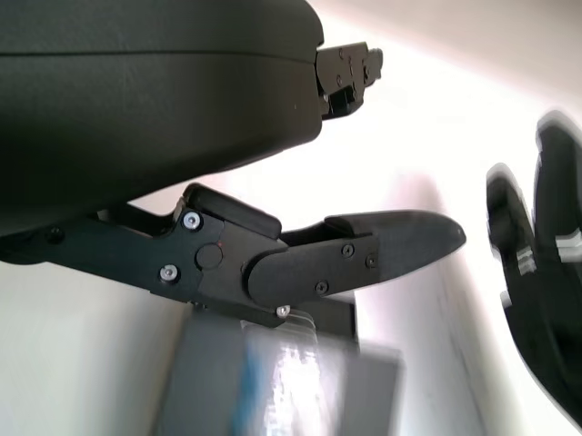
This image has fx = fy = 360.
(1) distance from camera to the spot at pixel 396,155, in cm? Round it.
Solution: Approximately 40cm
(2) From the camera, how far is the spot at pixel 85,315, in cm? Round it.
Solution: Approximately 19cm
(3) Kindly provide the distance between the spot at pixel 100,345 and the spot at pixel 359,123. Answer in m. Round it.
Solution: Approximately 0.34m
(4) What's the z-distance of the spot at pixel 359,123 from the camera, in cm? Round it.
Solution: Approximately 42cm
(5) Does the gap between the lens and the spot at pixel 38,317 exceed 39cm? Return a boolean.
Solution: False
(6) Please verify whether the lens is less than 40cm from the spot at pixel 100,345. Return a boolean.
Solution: True
